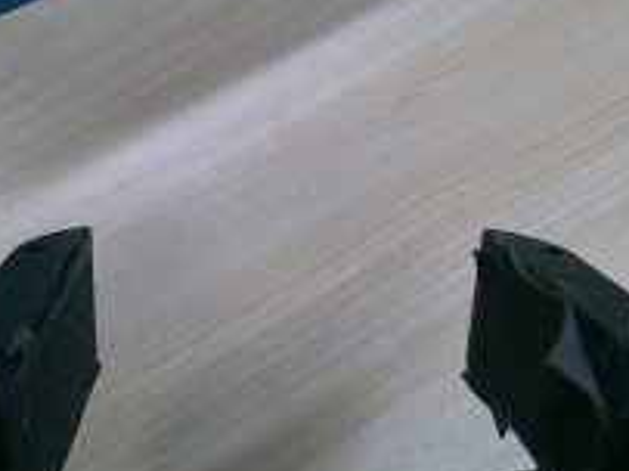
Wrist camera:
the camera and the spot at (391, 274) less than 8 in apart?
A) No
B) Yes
B
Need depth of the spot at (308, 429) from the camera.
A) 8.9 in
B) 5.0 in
B
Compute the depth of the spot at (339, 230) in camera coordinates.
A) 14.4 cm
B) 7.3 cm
A
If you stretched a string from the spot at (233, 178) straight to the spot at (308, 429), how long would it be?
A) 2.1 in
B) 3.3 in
A
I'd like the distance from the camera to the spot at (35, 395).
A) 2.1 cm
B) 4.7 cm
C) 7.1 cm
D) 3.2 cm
C
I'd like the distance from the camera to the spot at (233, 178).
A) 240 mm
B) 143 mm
B
